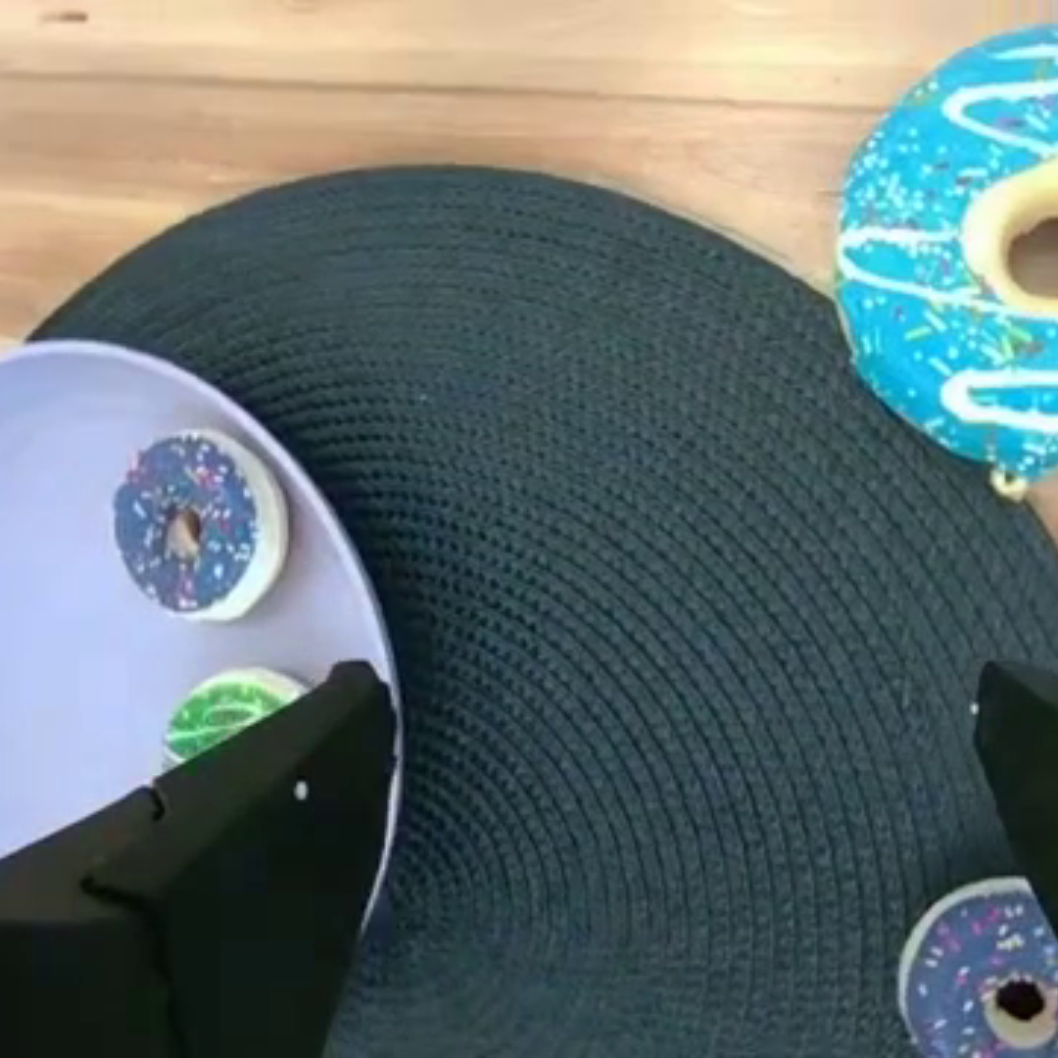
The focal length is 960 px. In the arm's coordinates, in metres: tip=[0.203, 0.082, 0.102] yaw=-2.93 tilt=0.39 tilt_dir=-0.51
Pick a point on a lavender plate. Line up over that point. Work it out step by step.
Lavender plate: at (4, 671)
Going straight down, the gripper lands at: (788, 567)
Error right in the image: about -0.230 m
Error up in the image: about -0.042 m
Image right, in the arm's axes = (cos(yaw), sin(yaw)) = (cos(-2.93), sin(-2.93)) = (-0.978, -0.210)
Image up, in the arm's axes = (-sin(yaw), cos(yaw)) = (0.210, -0.978)
Move = error right * image right + error up * image up = -0.230 * (-0.978, -0.210) + (-0.042) * (0.210, -0.978) = (0.216, 0.089) m
Target = tip + move = (0.203, 0.082) + (0.216, 0.089) = (0.419, 0.171) m
Distance to move = sqrt(0.216^2 + 0.089^2) = 0.234 m
Lined up before the move (within 0.02 m)? 0.234 >= 0.02, so no
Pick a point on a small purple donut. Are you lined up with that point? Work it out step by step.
Small purple donut: at (991, 1000)
Going straight down, the gripper lands at: (788, 567)
Error right in the image: about 0.046 m
Error up in the image: about -0.088 m
Image right, in the arm's axes = (cos(yaw), sin(yaw)) = (cos(-2.93), sin(-2.93)) = (-0.978, -0.210)
Image up, in the arm's axes = (-sin(yaw), cos(yaw)) = (0.210, -0.978)
Move = error right * image right + error up * image up = 0.046 * (-0.978, -0.210) + (-0.088) * (0.210, -0.978) = (-0.063, 0.076) m
Target = tip + move = (0.203, 0.082) + (-0.063, 0.076) = (0.140, 0.158) m
Distance to move = sqrt((-0.063)^2 + 0.076^2) = 0.099 m
Lined up (within 0.02 m)? 0.099 >= 0.02, so no
